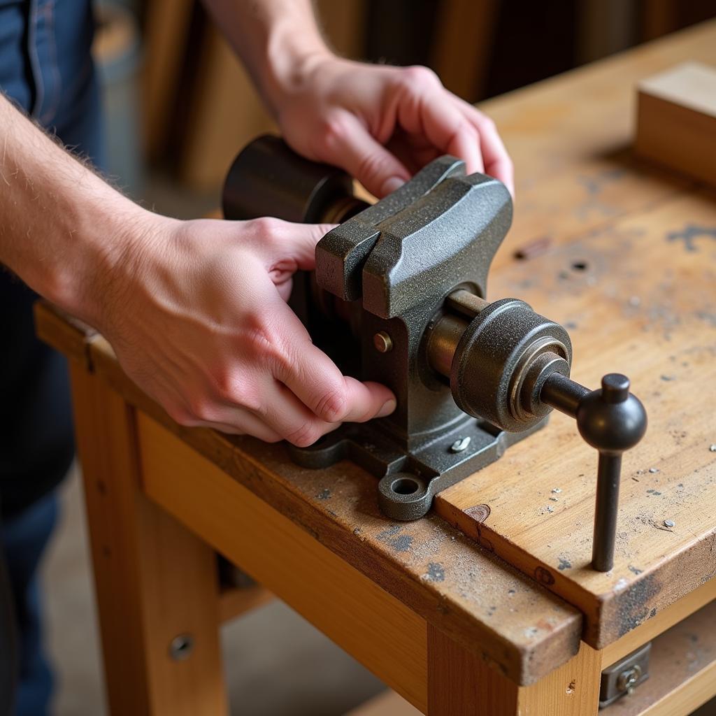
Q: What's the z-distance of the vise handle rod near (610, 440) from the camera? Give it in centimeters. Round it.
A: Depth: 80 centimeters.
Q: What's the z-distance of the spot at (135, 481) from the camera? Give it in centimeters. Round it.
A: Depth: 113 centimeters.
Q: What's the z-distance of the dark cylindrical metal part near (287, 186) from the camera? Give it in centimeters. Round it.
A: Depth: 102 centimeters.
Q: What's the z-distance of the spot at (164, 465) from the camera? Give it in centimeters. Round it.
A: Depth: 109 centimeters.
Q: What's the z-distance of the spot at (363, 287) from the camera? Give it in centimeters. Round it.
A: Depth: 89 centimeters.
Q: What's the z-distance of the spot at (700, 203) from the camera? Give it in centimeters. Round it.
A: Depth: 121 centimeters.
